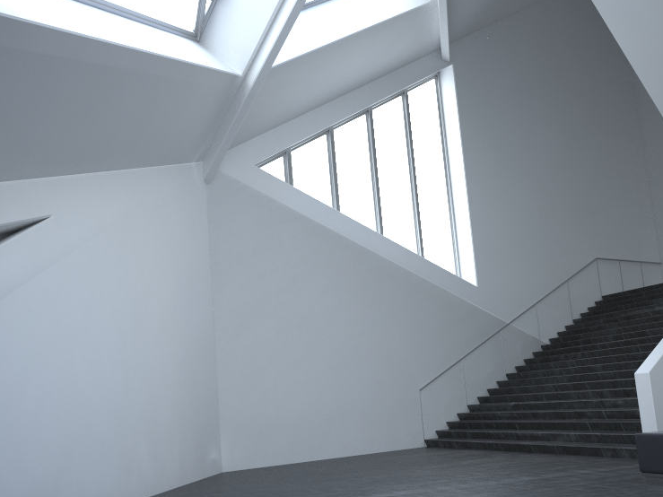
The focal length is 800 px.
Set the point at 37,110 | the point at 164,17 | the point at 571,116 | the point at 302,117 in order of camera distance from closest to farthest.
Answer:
the point at 37,110, the point at 164,17, the point at 302,117, the point at 571,116

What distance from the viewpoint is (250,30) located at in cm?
1370

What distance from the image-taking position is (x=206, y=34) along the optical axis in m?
14.1

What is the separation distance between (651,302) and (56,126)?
1576 centimetres

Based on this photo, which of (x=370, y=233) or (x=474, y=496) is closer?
(x=474, y=496)

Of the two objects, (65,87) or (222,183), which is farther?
(222,183)

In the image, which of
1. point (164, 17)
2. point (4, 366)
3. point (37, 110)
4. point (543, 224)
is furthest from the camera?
point (543, 224)

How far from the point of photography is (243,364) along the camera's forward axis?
50.4ft

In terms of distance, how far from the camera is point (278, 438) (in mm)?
15522

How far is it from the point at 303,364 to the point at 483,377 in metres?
5.39

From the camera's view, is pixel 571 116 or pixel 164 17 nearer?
pixel 164 17

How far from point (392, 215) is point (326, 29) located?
516cm

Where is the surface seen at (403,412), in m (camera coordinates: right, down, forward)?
(1.59, 3.64, 17.67)

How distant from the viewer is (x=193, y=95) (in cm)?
1258

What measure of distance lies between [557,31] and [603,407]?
533 inches

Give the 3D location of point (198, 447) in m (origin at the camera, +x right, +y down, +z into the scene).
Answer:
(-2.29, 3.43, 13.50)

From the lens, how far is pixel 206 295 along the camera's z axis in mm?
14906

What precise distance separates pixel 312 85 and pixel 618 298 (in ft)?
35.5

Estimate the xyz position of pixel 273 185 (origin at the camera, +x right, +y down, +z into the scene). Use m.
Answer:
(-1.23, -1.32, 16.68)

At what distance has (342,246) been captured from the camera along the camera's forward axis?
17529mm

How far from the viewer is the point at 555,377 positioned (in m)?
17.7

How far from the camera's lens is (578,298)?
2247 cm

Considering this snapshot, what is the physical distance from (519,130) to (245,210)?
377 inches
